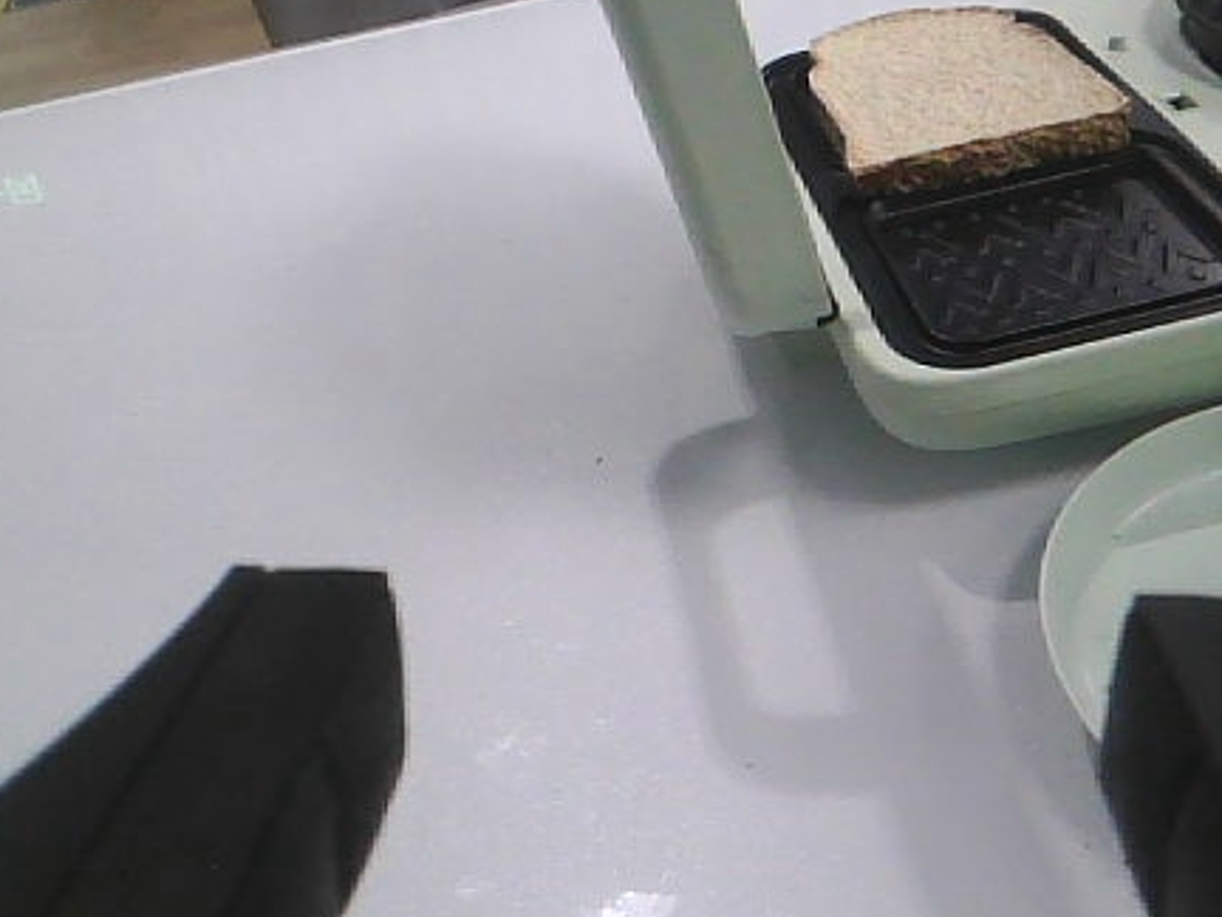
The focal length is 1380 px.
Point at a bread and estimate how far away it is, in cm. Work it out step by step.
Position in the image: (940, 97)
Edges: (827, 114), (1092, 70)
Apparent size = sqrt((1092 - 827)^2 + (114 - 70)^2) = 269 px
Real size ≈ 10.4 cm
Depth = focal length * real size / apparent size = 1380 * 10.4 / 269 = 53.4 cm
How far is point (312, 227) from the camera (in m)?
0.68
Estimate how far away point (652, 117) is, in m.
0.36
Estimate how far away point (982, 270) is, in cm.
46.8
